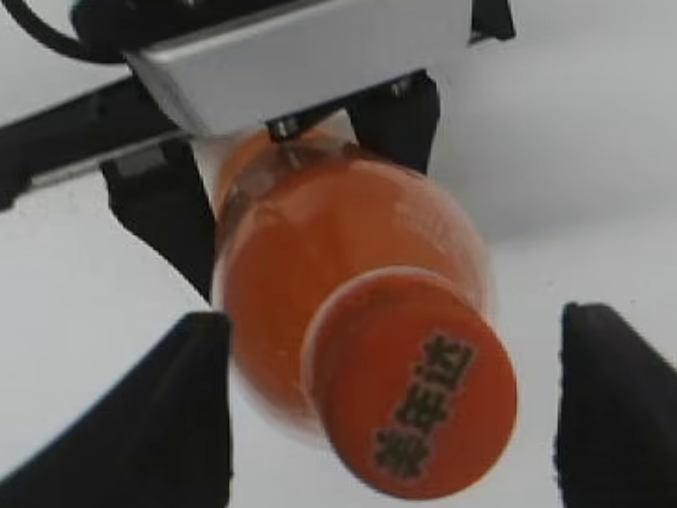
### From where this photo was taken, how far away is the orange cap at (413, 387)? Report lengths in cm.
12.1

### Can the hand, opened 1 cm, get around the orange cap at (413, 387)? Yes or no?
no

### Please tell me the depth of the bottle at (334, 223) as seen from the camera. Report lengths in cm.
16.5

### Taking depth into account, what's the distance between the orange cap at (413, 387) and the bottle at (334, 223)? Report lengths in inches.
2.0

